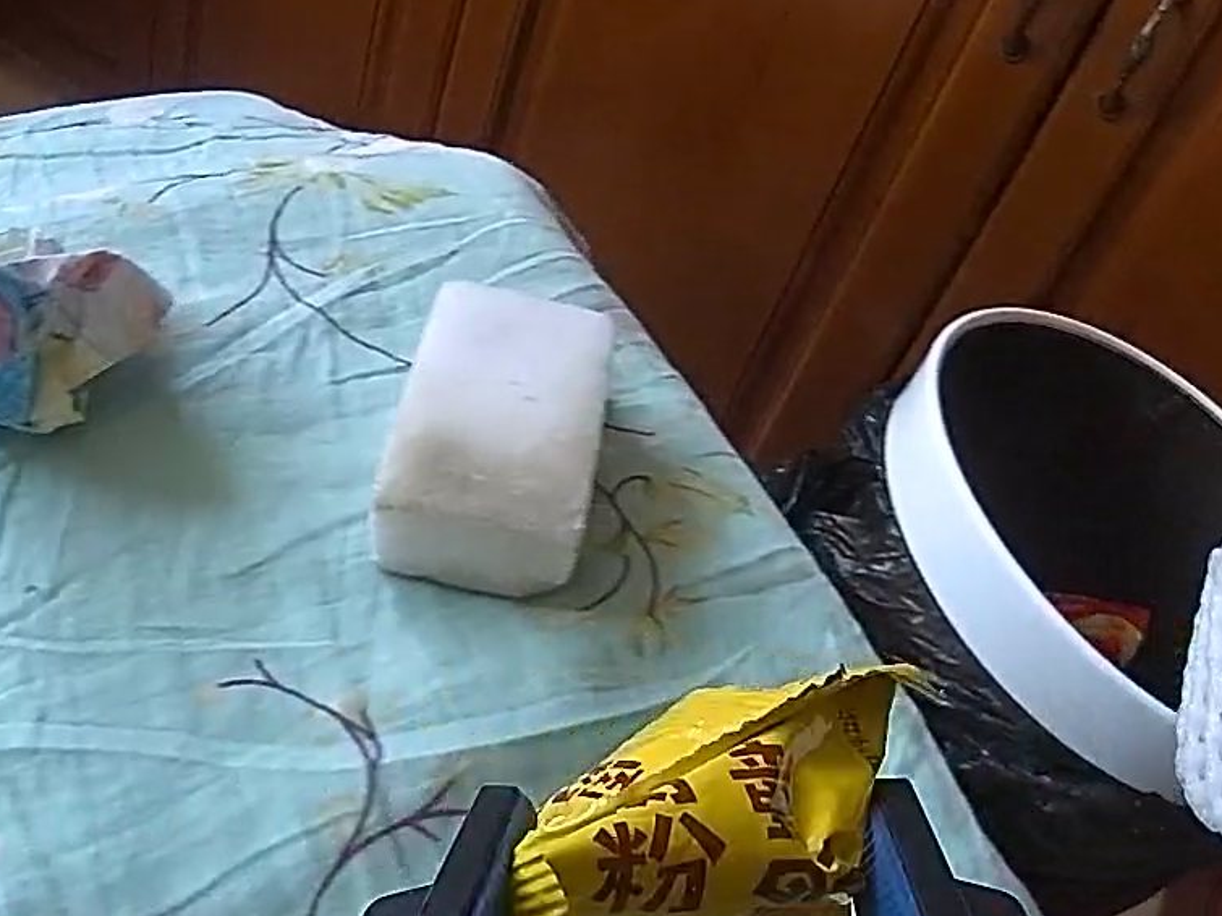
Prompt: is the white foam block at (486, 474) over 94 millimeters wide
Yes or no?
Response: no

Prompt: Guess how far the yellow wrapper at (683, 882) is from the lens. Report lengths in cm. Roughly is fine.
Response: Approximately 10 centimeters.

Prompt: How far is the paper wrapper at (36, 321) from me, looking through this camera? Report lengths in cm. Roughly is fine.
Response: The camera is 20 centimeters from the paper wrapper at (36, 321).

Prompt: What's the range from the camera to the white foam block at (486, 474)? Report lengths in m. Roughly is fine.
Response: I'd estimate 0.22 meters.

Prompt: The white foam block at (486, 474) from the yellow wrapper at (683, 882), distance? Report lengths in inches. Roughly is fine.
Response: approx 6 inches

